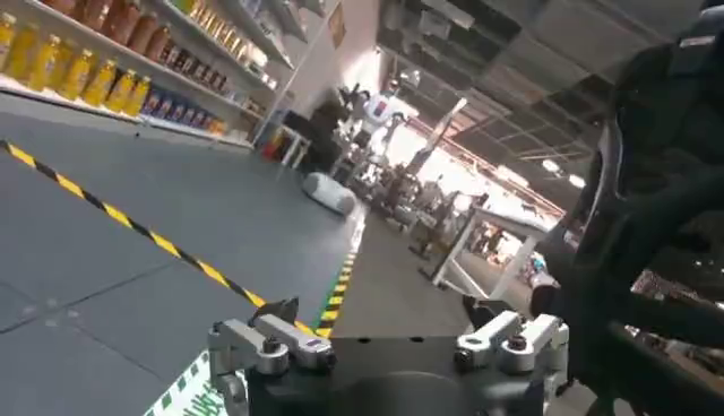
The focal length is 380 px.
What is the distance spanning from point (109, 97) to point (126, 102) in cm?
14.6

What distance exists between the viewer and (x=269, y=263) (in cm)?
170.7

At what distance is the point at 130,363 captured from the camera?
0.732 m

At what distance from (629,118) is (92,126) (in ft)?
7.836

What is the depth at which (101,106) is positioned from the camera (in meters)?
2.021

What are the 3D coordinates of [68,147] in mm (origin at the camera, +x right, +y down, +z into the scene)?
(-1255, -285, 1559)

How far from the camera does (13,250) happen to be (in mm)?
839

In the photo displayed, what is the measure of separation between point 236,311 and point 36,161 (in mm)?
898

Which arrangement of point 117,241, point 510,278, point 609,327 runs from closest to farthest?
1. point 609,327
2. point 117,241
3. point 510,278

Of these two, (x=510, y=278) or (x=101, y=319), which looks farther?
(x=510, y=278)

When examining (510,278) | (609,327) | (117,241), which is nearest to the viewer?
(609,327)

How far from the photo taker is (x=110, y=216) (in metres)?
1.239

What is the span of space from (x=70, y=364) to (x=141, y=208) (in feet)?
2.979

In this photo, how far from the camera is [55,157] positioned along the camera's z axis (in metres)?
1.404

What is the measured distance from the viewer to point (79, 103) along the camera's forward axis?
6.060 ft

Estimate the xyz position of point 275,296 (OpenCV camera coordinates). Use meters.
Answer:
(-0.346, 0.309, 1.422)

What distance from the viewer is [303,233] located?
2.630 meters

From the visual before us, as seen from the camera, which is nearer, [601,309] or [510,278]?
[601,309]

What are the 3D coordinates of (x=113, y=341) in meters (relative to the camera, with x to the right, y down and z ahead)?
(-0.518, 0.259, 0.760)

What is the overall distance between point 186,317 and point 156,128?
6.882 ft

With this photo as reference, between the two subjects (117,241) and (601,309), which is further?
(117,241)

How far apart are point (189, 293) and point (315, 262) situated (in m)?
1.077

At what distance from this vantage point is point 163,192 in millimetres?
1745
